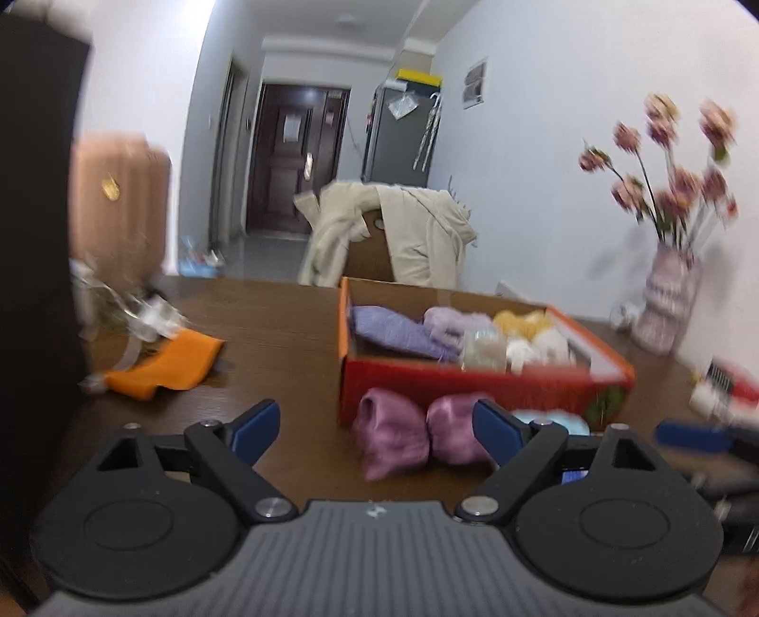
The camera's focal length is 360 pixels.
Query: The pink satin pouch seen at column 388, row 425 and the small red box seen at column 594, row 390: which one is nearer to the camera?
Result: pink satin pouch
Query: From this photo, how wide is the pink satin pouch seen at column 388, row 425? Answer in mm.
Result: 54
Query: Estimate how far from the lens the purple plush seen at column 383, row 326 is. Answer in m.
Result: 0.429
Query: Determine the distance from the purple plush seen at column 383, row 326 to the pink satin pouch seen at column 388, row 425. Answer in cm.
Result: 18.9
